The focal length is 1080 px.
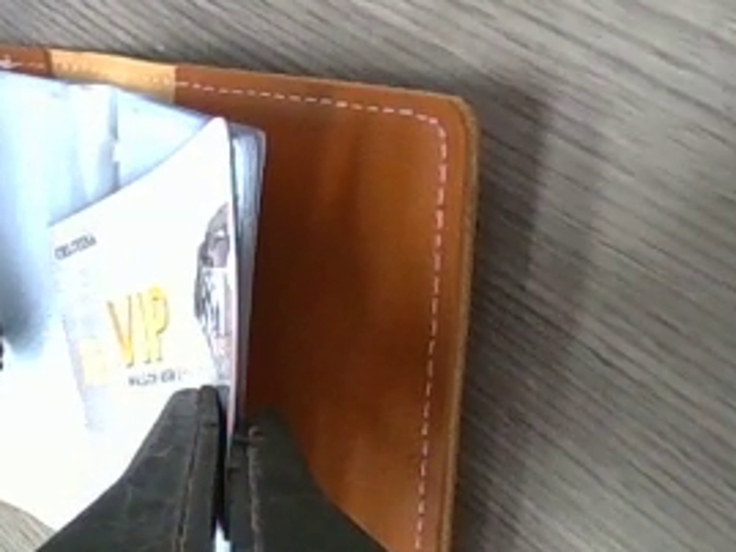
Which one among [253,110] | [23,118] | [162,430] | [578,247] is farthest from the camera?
[23,118]

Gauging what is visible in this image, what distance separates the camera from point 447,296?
0.517 feet

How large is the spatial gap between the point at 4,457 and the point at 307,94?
0.358 feet

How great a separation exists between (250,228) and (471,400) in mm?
42

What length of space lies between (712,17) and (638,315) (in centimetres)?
3.9

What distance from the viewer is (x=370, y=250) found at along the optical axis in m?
0.162

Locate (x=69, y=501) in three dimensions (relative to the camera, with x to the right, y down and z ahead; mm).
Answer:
(-59, 45, 207)

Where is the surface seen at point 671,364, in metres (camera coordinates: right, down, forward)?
(0.039, 0.012, 0.146)

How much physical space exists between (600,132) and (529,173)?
0.012m

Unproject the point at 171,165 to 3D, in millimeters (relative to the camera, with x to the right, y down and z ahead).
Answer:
(-31, -17, 166)

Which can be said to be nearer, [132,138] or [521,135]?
[521,135]

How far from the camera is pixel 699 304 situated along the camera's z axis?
0.466ft

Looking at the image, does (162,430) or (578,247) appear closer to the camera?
(162,430)

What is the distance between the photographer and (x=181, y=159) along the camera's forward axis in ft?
0.537

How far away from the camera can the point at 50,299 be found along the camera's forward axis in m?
0.199

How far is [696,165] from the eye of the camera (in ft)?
0.455

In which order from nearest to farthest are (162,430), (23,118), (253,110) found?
(162,430)
(253,110)
(23,118)

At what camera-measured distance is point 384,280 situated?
0.532 ft

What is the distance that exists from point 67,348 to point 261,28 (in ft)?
0.232

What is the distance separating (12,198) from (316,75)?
0.235 ft

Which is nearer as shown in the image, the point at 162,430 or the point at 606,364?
the point at 162,430

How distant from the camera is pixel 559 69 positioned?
14.6 centimetres

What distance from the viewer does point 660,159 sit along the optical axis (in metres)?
0.141
